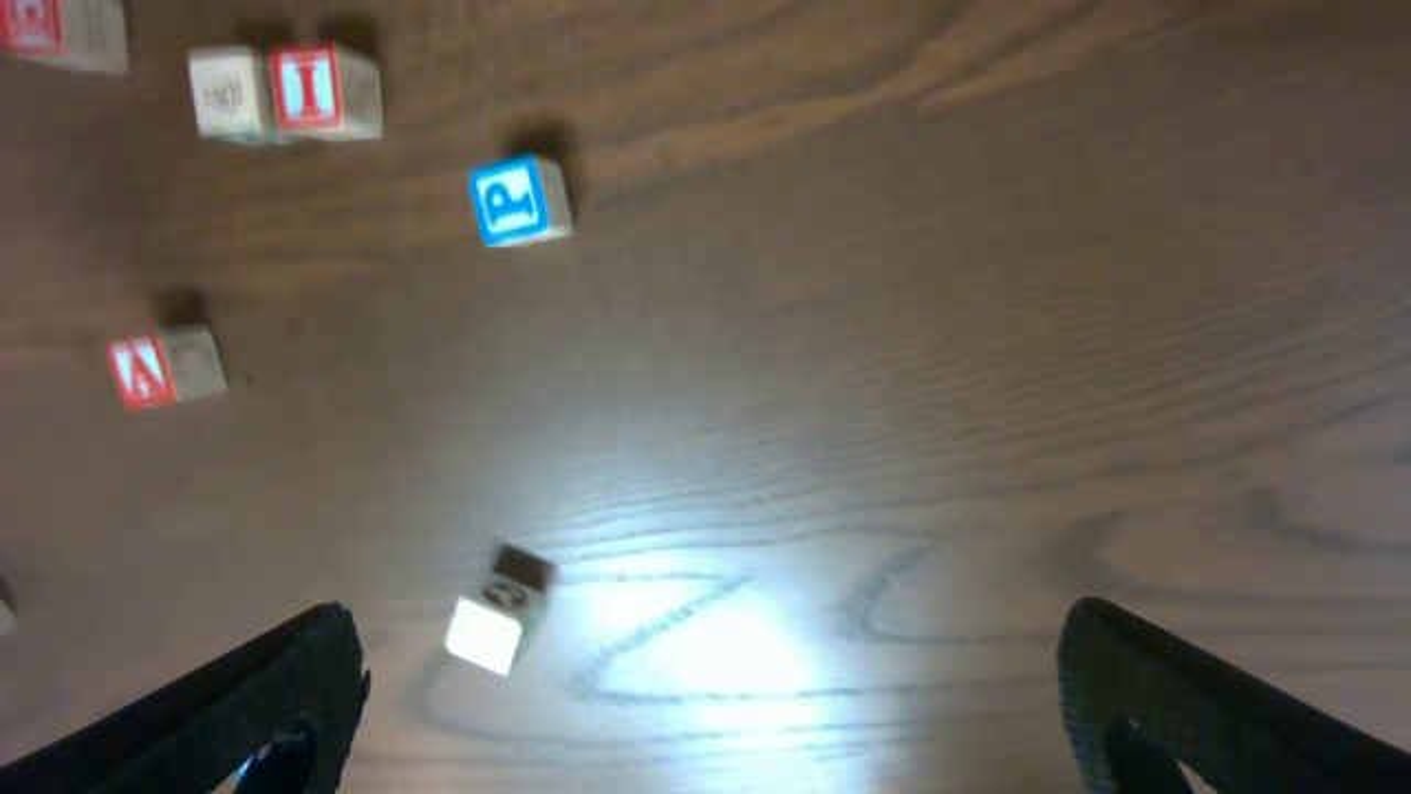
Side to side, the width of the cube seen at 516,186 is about 3.9 centimeters.
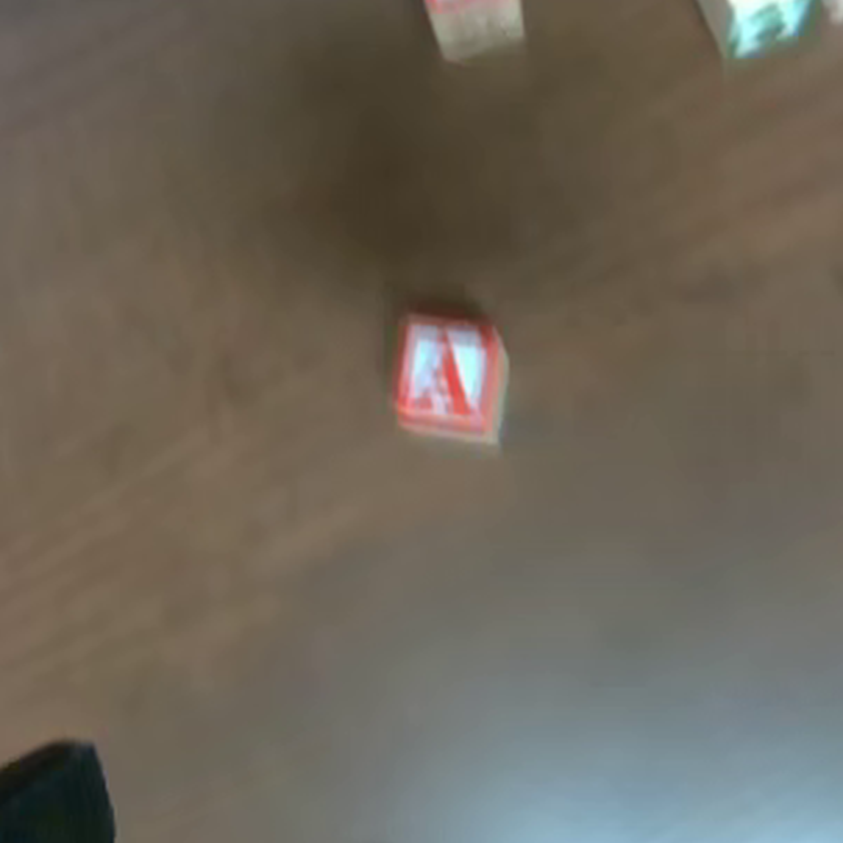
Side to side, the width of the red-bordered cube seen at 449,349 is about 3.3 centimeters.
